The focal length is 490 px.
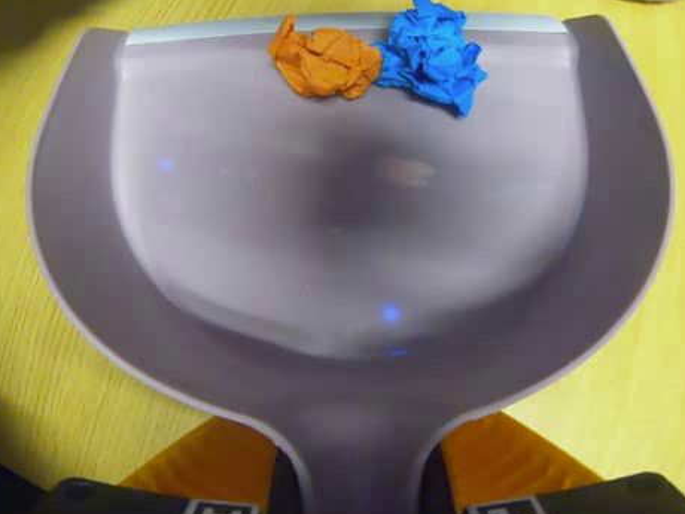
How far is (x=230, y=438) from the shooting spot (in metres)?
0.11

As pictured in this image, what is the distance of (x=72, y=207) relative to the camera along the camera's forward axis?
13.1cm

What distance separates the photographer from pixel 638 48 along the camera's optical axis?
8.11 inches

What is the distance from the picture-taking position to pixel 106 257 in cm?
13.8

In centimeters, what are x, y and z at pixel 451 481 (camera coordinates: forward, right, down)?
(9.0, 2.3, 5.6)

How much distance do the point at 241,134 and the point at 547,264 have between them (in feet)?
0.38

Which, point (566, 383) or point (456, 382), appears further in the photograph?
point (566, 383)

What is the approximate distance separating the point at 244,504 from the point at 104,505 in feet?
0.09

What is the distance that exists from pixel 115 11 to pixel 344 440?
0.28 metres

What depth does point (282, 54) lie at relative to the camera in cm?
15.3

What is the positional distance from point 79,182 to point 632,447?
0.25 metres

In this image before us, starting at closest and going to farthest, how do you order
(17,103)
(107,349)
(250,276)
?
1. (107,349)
2. (250,276)
3. (17,103)

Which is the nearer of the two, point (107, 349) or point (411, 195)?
point (107, 349)

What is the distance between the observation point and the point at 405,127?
159mm

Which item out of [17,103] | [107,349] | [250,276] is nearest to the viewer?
[107,349]

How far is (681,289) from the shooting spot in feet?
0.60

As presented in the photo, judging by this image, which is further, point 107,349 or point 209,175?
point 209,175

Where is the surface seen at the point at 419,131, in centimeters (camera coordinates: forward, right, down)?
(15.8, 2.7, -4.9)

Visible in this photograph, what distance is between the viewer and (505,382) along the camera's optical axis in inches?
4.56

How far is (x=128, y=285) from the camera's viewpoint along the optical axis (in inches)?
5.49

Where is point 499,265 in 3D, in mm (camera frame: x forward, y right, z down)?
(152, 52, 5)

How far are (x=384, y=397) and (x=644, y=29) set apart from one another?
26.5cm
